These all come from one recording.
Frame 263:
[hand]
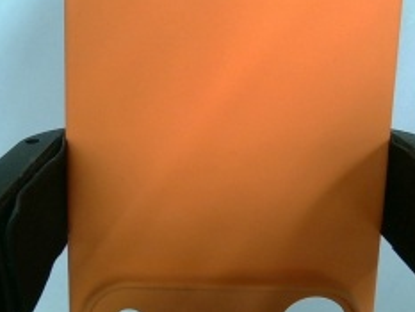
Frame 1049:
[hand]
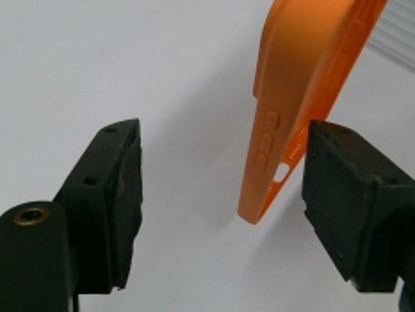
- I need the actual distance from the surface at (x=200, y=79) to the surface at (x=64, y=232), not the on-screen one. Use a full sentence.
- The surface at (x=64, y=232) lies at a distance from the surface at (x=200, y=79) of about 9.3 inches.
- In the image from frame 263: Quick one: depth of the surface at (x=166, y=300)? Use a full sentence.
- Relative to the camera, the surface at (x=166, y=300) sits at a depth of 3.5 inches.
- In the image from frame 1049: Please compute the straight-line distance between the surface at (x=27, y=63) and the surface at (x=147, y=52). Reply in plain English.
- Straight-line distance, the surface at (x=27, y=63) to the surface at (x=147, y=52): 3.8 inches.
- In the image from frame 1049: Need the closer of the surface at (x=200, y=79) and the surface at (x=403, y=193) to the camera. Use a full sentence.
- Comparing how far the surface at (x=200, y=79) and the surface at (x=403, y=193) are from the camera, the nearer is the surface at (x=403, y=193).
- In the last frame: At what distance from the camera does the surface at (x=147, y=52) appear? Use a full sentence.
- The z-distance from the camera to the surface at (x=147, y=52) is 12.0 inches.
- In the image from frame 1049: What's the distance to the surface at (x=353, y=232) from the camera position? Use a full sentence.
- The range from the camera to the surface at (x=353, y=232) is 3.3 inches.
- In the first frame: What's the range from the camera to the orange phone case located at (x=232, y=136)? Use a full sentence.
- The camera sees the orange phone case located at (x=232, y=136) at a depth of 3.3 inches.
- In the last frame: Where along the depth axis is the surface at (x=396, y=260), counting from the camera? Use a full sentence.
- In camera coordinates, the surface at (x=396, y=260) has a depth of 3.2 inches.
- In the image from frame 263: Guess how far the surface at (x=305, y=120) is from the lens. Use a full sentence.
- The camera is separated from the surface at (x=305, y=120) by 3.3 inches.
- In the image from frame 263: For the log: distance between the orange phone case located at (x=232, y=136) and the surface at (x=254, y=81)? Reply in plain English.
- Straight-line distance, the orange phone case located at (x=232, y=136) to the surface at (x=254, y=81): 0.5 inches.
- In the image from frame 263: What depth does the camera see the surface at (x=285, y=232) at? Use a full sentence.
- The distance between the lens and the surface at (x=285, y=232) is 3.5 inches.
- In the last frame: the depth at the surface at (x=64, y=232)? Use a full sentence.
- Looking through the camera, the surface at (x=64, y=232) is about 2.7 inches away.
